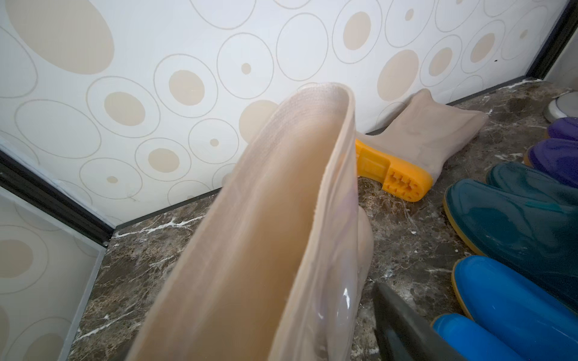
Operator: If the bright blue rain boot at (502, 301) is dragged toward the beige rain boot at (402, 157), which side of the bright blue rain boot at (502, 301) trails, right or left?
Robot: right
Operator: Would you agree or disagree that, from the camera's view, the beige rain boot at (402, 157) is not on the gripper's right?
Robot: disagree
Operator: If a waterline drawn on the image rose steadily from its bottom edge, which of the beige rain boot at (402, 157) or the bright blue rain boot at (502, 301) would it reach last?
Robot: the beige rain boot
Operator: For 'the gripper does not have the bright blue rain boot at (502, 301) on its ___ side' to be accurate in the camera view, which word goes in the blank, left or right?
Robot: left
Operator: After exchanging the positions of the bright blue rain boot at (502, 301) and the beige rain boot at (402, 157), would the camera see the beige rain boot at (402, 157) as the more distant of the two?
Robot: no
